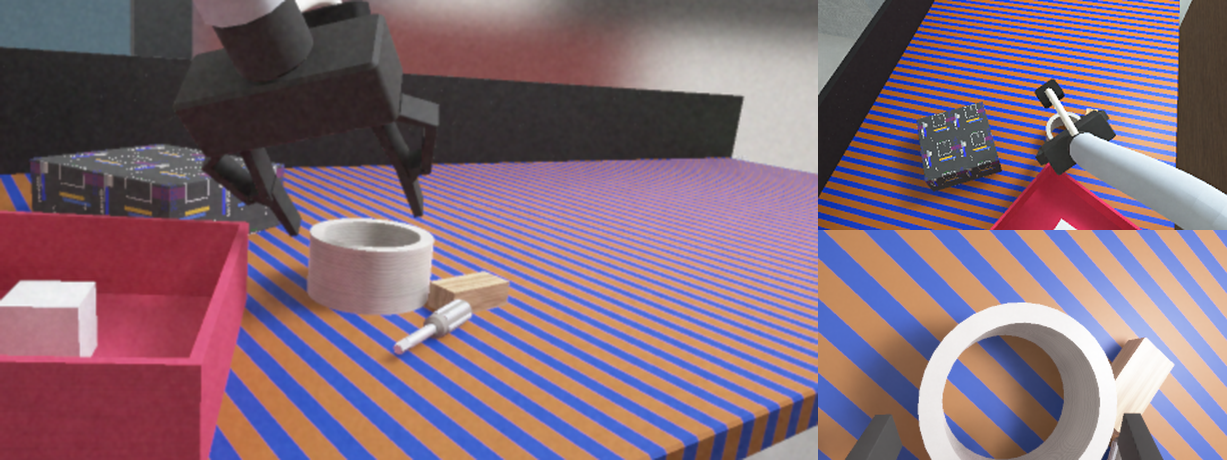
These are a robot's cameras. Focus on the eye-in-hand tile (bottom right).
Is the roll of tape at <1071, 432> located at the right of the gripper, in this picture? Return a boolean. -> true
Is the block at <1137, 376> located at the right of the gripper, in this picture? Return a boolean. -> true
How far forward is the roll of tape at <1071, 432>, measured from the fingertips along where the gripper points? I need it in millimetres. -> 33
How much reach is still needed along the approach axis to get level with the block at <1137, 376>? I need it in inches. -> 2.6
